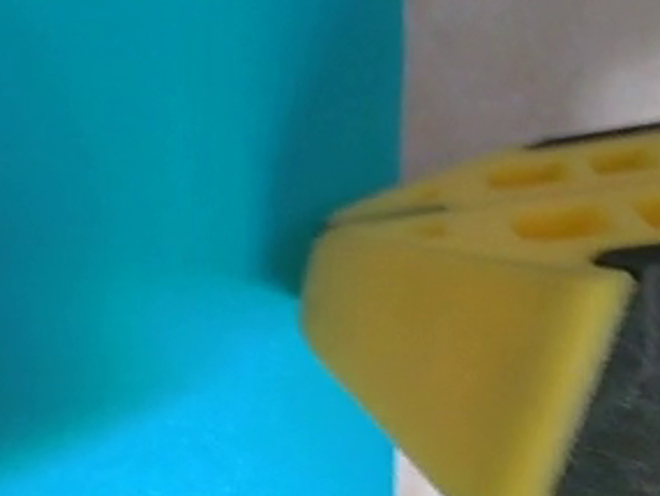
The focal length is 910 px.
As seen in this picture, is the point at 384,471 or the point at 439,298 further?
the point at 384,471

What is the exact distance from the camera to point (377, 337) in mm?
106

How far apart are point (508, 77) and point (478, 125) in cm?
1.2

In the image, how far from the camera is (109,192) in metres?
0.113

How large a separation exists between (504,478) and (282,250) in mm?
54

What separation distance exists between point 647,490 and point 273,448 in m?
0.066

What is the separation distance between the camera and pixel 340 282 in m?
0.110

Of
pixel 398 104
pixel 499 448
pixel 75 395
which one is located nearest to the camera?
pixel 499 448

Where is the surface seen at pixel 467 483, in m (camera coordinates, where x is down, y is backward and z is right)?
(0.026, -0.099, 0.015)

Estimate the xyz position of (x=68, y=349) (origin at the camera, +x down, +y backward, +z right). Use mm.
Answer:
(13, -113, -33)

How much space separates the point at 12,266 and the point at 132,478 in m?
0.037

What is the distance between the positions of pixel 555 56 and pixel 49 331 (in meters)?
0.114

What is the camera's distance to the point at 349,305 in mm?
110

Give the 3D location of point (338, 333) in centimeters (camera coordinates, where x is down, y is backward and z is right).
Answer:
(1.1, -11.2, 0.1)

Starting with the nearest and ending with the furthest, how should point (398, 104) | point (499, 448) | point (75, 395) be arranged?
point (499, 448) → point (75, 395) → point (398, 104)

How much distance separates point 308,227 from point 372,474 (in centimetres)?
5.2

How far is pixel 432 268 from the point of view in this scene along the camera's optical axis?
0.326ft

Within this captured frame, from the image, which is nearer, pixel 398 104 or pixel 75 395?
pixel 75 395

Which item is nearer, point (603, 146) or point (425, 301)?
point (425, 301)

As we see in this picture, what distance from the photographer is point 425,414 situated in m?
0.102

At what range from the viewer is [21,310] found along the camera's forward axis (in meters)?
0.107

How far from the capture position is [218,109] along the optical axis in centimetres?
12.3

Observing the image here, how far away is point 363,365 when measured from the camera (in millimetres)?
108
